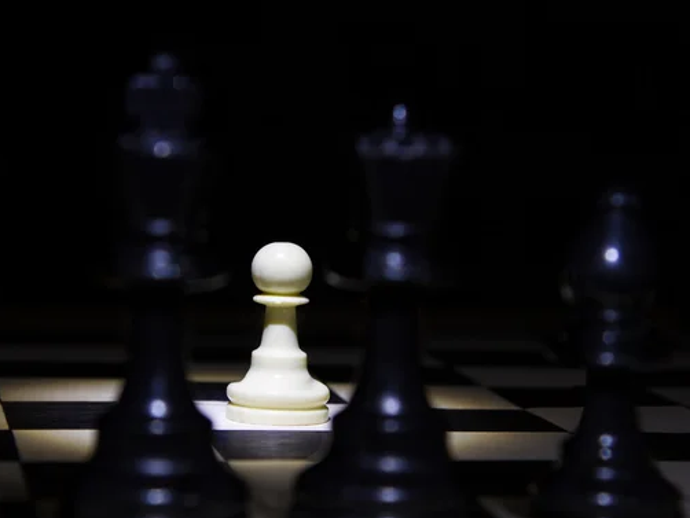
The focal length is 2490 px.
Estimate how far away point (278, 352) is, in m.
0.60
